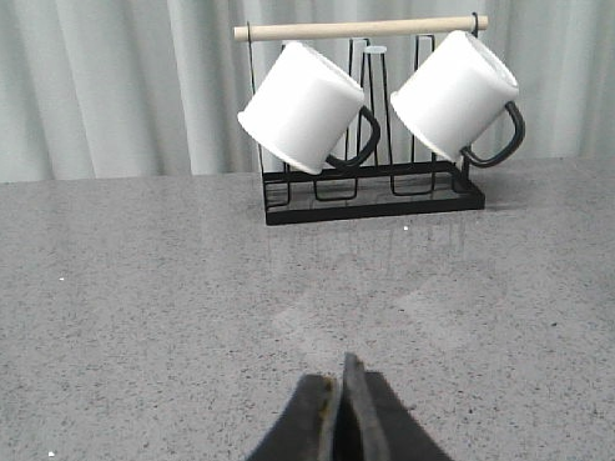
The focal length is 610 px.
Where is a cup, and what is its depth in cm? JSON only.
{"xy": [463, 86], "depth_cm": 53.9}
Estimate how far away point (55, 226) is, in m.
0.62
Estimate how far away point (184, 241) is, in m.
0.58
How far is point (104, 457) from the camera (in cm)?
32.5
